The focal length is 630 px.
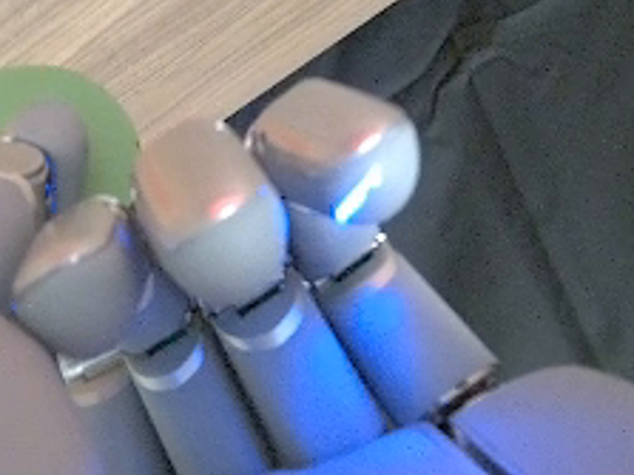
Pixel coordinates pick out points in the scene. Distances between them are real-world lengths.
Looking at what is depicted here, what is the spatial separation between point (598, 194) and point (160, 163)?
448mm

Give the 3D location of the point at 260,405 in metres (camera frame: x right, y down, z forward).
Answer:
(-0.009, 0.024, 0.096)

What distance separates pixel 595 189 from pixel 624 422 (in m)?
0.435

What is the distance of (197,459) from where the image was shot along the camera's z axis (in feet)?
0.319

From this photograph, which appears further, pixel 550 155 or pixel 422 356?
pixel 550 155

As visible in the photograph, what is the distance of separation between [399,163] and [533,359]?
1.362ft

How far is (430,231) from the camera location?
0.503 m

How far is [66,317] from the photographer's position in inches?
3.01

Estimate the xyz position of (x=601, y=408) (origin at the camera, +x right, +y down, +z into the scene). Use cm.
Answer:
(3.0, 1.8, 7.9)

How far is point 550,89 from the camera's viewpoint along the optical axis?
503 mm

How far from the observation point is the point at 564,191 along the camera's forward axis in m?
0.488

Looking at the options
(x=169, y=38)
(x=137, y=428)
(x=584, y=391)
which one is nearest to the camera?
(x=584, y=391)

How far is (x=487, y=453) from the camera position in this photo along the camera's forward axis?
77 mm

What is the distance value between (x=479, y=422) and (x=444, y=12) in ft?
1.585

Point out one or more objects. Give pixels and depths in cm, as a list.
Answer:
- green coin (12,92): 12.0 cm

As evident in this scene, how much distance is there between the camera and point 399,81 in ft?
1.736

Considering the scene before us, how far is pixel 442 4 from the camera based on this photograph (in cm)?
52.9

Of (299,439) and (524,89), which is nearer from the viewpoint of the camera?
(299,439)
